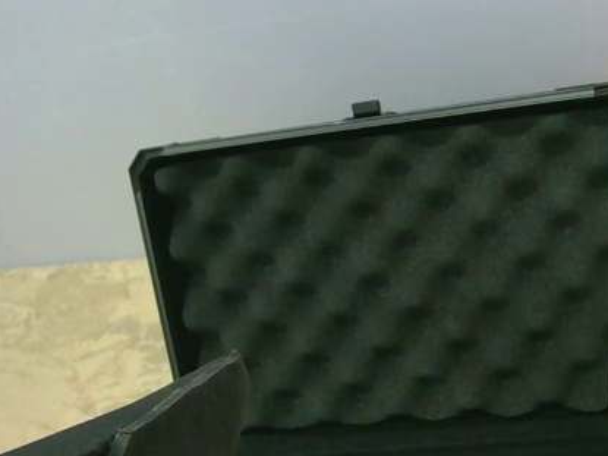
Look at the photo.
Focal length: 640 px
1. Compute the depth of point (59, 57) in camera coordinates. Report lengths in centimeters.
51.4 cm
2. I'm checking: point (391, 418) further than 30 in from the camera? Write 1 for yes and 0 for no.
0
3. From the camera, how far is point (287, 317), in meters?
0.437 m
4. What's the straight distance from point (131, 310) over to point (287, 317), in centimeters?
26.9 cm
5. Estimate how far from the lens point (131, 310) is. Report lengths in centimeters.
65.8 cm
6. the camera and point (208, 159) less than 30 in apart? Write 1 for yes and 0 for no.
1
